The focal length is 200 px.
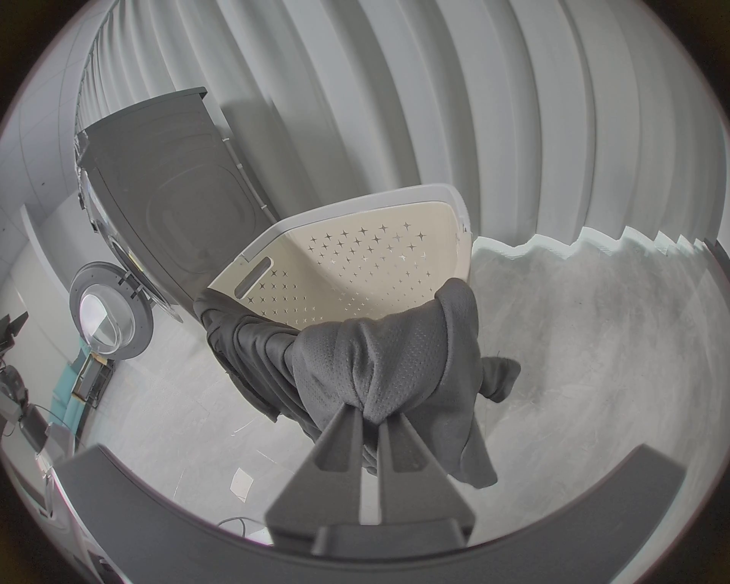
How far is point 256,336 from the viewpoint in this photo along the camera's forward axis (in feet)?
0.620

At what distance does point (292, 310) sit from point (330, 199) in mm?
427

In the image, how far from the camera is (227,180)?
0.462 meters

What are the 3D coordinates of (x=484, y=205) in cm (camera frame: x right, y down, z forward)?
(39.1, -28.3, 55.8)

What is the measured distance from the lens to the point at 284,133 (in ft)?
1.644

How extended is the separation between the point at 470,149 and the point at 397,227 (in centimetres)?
41.2

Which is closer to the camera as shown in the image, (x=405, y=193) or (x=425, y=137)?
(x=405, y=193)

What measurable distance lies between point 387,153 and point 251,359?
0.594 metres

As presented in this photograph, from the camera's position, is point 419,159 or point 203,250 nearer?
point 203,250

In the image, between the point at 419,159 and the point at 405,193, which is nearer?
the point at 405,193

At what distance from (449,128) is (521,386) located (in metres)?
0.637

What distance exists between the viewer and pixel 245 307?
33.4 centimetres

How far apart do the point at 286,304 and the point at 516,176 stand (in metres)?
0.703

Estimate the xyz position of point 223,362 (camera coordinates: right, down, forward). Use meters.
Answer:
(-0.197, 0.099, 0.229)

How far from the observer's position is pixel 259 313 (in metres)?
0.369

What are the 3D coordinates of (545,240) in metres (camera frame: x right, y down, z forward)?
(0.642, -0.182, 0.540)

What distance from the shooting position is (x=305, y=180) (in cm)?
61.6

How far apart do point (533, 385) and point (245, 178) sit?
943mm

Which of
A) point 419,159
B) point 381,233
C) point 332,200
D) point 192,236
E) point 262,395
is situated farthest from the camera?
point 332,200

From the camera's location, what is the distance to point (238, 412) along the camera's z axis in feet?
1.636

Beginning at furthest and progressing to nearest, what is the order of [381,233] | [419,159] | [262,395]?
[419,159]
[381,233]
[262,395]

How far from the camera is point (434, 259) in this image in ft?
1.076

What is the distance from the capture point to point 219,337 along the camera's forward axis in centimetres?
21.3
